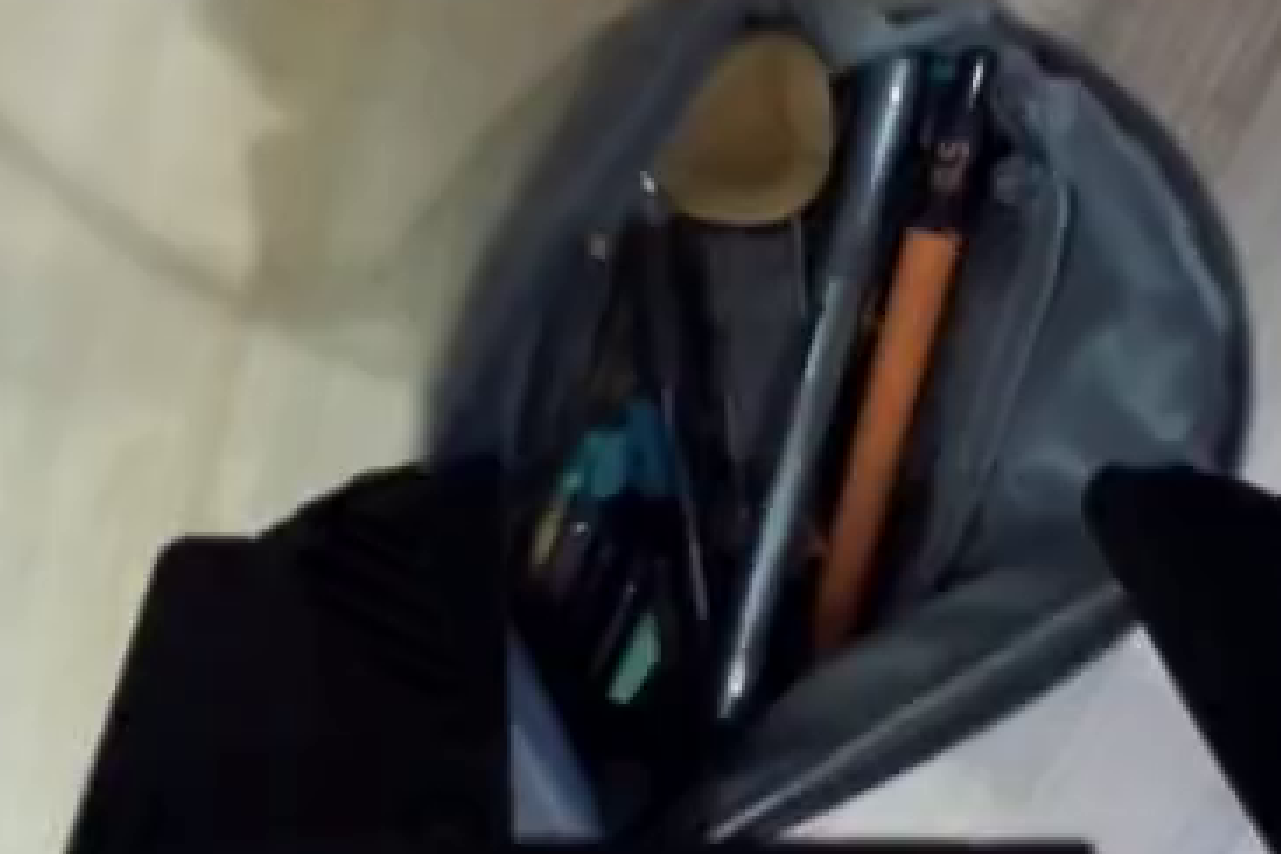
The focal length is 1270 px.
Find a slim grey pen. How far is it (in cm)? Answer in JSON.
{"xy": [890, 78], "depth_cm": 23.9}
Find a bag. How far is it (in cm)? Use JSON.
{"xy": [1093, 358], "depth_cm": 22.8}
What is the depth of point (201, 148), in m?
0.278
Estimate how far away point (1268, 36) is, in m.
0.271
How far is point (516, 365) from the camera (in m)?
0.270
